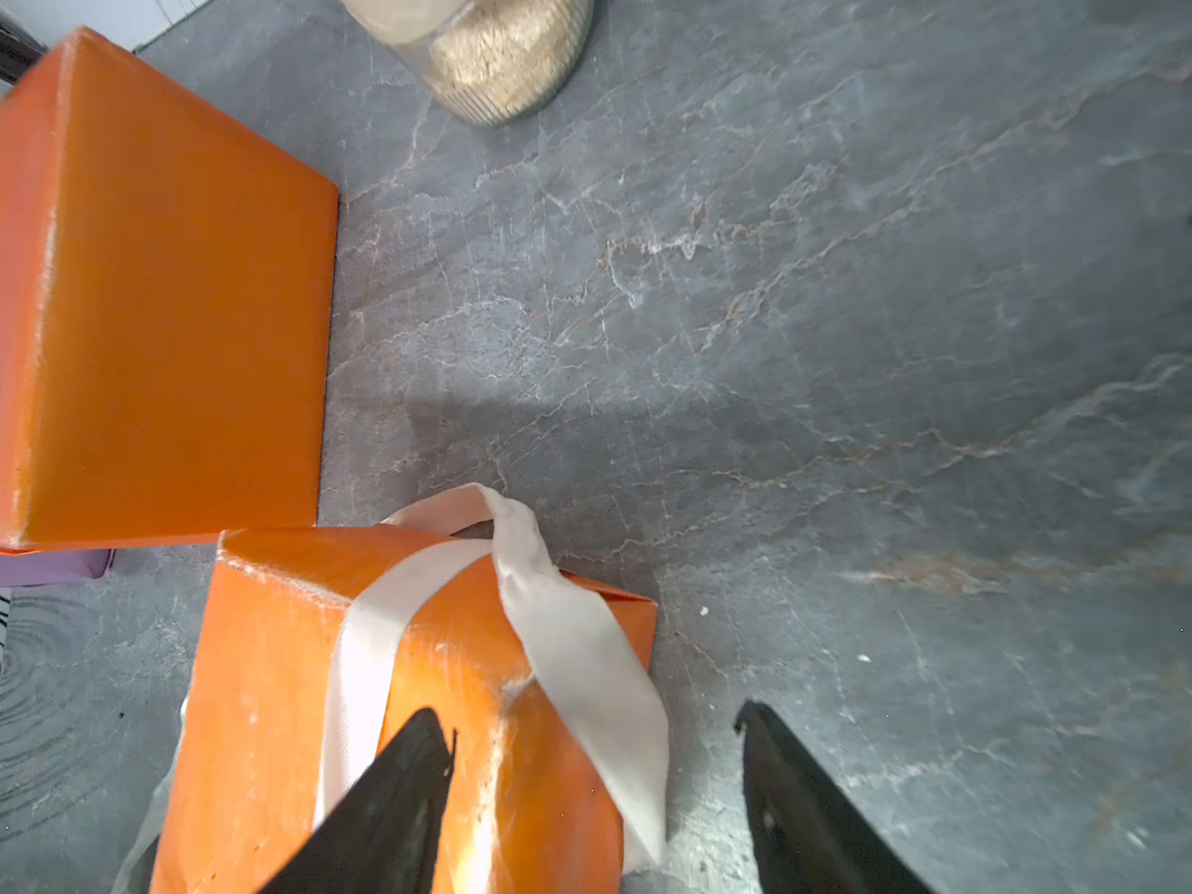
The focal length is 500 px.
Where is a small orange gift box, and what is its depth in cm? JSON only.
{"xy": [126, 370], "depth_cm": 19.0}
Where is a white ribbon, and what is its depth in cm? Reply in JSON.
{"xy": [588, 672], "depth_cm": 11.7}
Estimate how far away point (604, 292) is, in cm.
19.4
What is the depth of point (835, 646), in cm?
14.7
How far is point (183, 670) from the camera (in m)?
0.31
